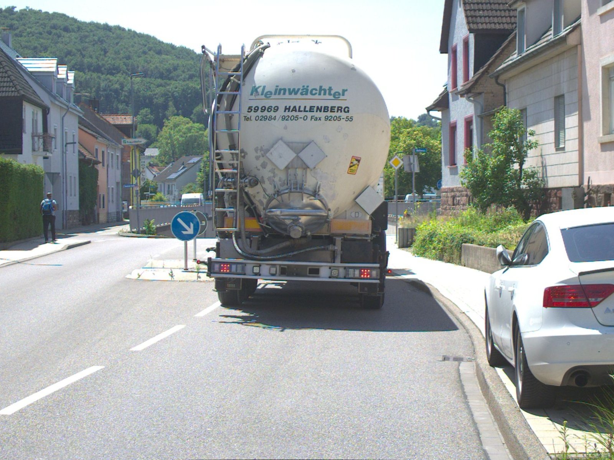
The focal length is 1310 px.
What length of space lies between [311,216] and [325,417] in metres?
7.44

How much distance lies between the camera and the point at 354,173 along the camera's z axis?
17.3 meters

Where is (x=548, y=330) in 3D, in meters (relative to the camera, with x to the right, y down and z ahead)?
(1.56, 0.65, 8.55)

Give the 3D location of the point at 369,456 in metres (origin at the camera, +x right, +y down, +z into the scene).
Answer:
(0.39, 1.39, 8.15)

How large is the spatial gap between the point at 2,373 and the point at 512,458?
17.5 ft

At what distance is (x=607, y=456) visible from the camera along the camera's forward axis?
7419mm

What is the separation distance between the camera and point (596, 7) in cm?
3096

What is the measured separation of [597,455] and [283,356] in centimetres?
653

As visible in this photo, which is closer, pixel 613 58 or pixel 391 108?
pixel 391 108

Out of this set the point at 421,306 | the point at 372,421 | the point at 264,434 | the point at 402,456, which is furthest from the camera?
the point at 421,306

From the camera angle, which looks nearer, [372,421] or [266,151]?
[372,421]

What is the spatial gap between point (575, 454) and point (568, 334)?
38.2 inches

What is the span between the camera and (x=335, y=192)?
17.2 m

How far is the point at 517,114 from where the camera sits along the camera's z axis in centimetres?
3590

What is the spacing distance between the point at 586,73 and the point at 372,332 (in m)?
16.9

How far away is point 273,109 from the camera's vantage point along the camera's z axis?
1719 cm

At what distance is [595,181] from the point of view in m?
31.2

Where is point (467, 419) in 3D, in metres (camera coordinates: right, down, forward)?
(1.16, 1.37, 9.57)

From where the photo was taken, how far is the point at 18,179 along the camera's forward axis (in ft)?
135

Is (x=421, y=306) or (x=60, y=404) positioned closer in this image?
(x=60, y=404)

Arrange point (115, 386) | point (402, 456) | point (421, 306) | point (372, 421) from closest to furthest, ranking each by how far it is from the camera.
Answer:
point (402, 456), point (372, 421), point (115, 386), point (421, 306)

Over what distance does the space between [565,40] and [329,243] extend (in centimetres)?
1770

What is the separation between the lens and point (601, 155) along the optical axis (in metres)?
30.6
